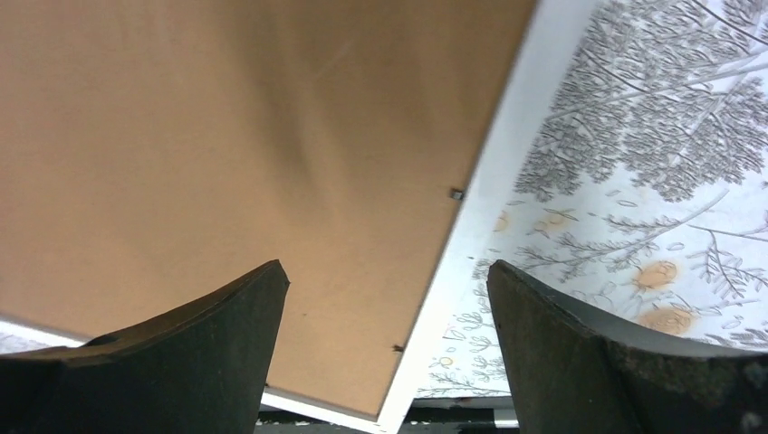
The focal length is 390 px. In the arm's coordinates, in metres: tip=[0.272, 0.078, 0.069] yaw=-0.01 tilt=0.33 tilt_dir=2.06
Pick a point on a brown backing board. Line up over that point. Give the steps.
Brown backing board: at (238, 133)
Going straight down, the gripper lands at: (402, 205)
Error right in the image ≈ -0.074 m
Error up in the image ≈ 0.034 m
Image right, in the arm's axes = (cos(yaw), sin(yaw)) = (cos(-0.01), sin(-0.01)) = (1.000, -0.010)
Image up, in the arm's axes = (-sin(yaw), cos(yaw)) = (0.010, 1.000)
Move = error right · image right + error up · image up = -0.074 · (1.000, -0.010) + 0.034 · (0.010, 1.000) = (-0.074, 0.035) m
New position = tip + move = (0.272, 0.078) + (-0.074, 0.035) = (0.198, 0.113) m
Distance to move = √((-0.074)² + 0.035²) = 0.082 m
Lined up before the move (within 0.02 m)? 0.082 ≥ 0.02, so no
